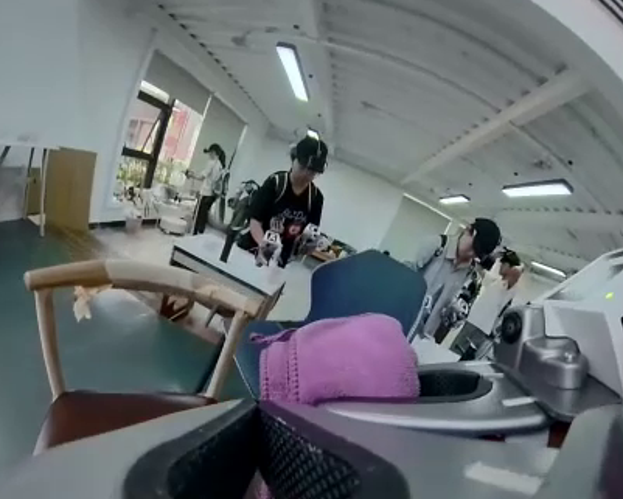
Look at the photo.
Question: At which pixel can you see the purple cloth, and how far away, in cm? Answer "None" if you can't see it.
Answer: (341,358), 11.9 cm

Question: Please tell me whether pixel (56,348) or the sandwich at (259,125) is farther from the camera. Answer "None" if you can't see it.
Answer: None

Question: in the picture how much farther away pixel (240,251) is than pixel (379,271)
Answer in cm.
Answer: 54.9

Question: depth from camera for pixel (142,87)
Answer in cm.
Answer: 244.5

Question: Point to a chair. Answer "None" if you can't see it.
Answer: (370,289)

